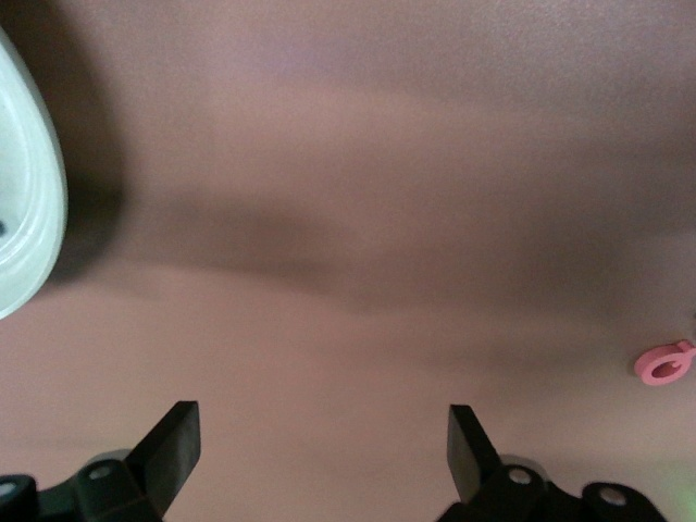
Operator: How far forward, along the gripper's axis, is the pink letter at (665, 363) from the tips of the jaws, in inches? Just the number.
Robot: 4.9
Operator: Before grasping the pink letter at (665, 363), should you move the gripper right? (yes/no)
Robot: Yes.
